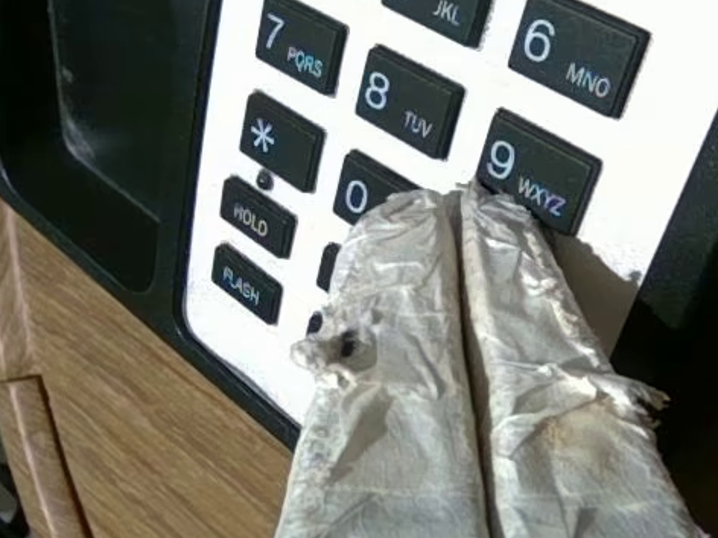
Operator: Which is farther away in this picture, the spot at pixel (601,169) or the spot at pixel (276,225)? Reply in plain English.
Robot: Between the spot at pixel (276,225) and the spot at pixel (601,169), the one that lies farther from the camera is the spot at pixel (276,225).
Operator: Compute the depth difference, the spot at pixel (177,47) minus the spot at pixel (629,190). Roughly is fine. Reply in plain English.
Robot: The spot at pixel (177,47) is farther from the camera than the spot at pixel (629,190) by 38 mm.
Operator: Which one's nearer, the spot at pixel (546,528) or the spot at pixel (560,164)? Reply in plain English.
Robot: The nearer to the camera, of the spot at pixel (546,528) and the spot at pixel (560,164), is the spot at pixel (546,528).
